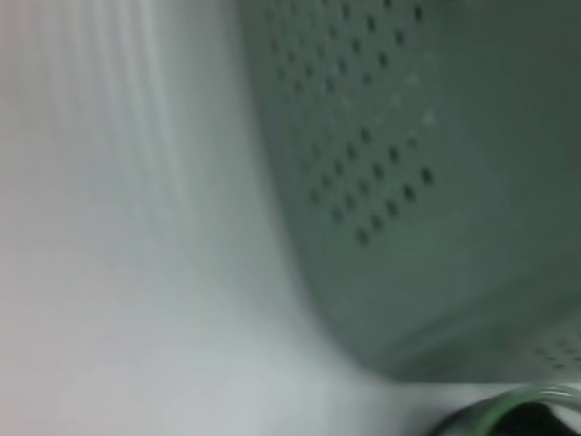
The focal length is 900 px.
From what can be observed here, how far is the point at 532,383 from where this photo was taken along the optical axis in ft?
1.044

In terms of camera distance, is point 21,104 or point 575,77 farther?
point 21,104

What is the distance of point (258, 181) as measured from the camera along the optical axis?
0.309 meters

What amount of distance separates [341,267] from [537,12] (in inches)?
4.53

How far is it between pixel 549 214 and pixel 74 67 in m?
0.179

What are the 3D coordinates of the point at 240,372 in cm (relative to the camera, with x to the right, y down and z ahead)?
(-1.5, 4.8, 28.3)

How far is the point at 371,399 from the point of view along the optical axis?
295 millimetres

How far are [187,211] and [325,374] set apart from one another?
6.9 centimetres

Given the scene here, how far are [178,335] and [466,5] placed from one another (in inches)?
5.58

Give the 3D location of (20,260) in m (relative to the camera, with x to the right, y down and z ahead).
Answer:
(-0.078, 0.012, 0.271)

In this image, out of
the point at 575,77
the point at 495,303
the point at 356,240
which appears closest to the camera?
the point at 575,77

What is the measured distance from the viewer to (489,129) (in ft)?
0.615

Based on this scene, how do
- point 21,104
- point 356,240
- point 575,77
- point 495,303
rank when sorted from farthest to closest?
point 21,104, point 356,240, point 495,303, point 575,77

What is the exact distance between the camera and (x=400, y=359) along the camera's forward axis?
27.3 centimetres

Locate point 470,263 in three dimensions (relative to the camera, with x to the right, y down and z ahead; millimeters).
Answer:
(42, 11, 209)

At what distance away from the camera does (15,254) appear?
27.1cm

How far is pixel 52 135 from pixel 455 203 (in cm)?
14.2

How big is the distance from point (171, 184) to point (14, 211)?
0.049m

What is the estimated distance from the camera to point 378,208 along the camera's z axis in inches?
9.28

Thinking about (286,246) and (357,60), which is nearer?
(357,60)

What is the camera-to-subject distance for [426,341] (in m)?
0.253

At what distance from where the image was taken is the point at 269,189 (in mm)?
310

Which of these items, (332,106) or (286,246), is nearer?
(332,106)
